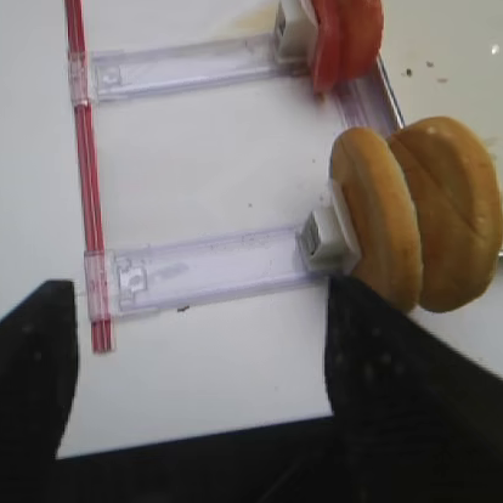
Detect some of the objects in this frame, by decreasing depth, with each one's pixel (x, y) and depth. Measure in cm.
1. clear plastic strip: [118, 75], 38.7 cm
2. clear plastic strip: [136, 282], 32.8 cm

